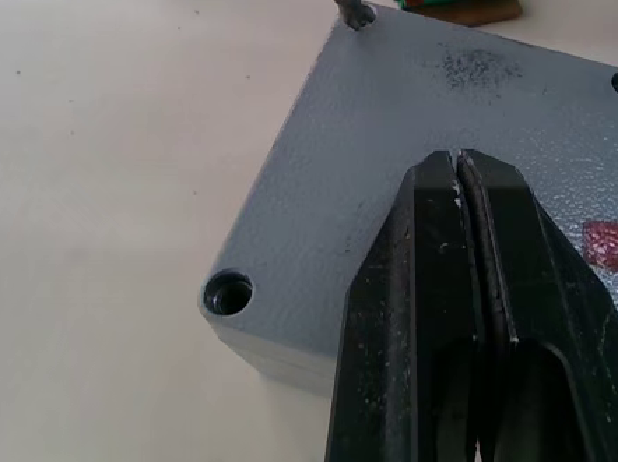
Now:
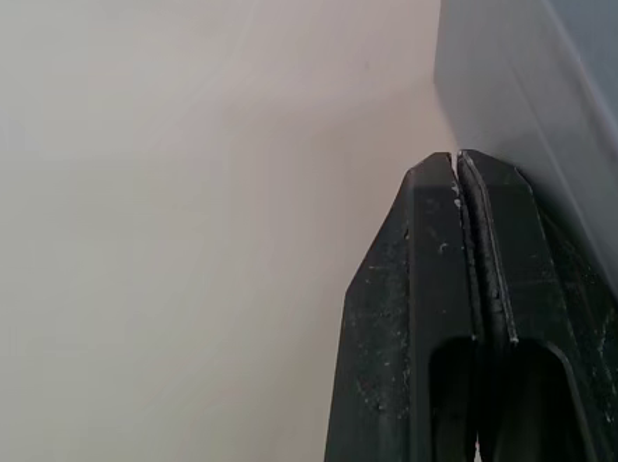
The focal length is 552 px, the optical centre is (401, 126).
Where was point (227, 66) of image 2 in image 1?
[76, 217]
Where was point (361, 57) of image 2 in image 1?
[193, 194]
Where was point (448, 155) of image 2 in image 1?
on the gripper
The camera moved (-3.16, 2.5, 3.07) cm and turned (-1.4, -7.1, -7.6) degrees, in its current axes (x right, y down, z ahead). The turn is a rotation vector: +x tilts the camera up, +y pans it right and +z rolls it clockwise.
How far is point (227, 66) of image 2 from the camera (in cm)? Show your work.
Match in image 1: (76, 217)
Lens distortion: small
With the camera's turn undone = (76, 217) rotated by (1.4, 7.1, 7.6) degrees = (155, 161)
Parallax in y = 161 - 66 = 95 px
Pixels from centre = 161 - 126 = 35 px
Depth = (focal length × move down - pixels from centre × move ahead) / parallax = (552 × 2.5 - 35 × 3.07) / 95 = (1380 - 107.45) / 95 = 1272.55 / 95 = 13.4 cm
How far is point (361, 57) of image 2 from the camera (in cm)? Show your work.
Match in image 1: (193, 194)
Lens distortion: small
With the camera's turn undone = (193, 194) rotated by (1.4, 7.1, 7.6) degrees = (262, 156)
Parallax in x = 262 - 361 = -99 px
Pixels from centre = 262 - 401 = -139 px
Depth = (focal length × move right - pixels from centre × move ahead) / parallax = (552 × (-3.16) - (-139) × 3.07) / (-99) = (-1744.32 - (-426.73)) / (-99) = -1317.59 / (-99) = 13.3 cm
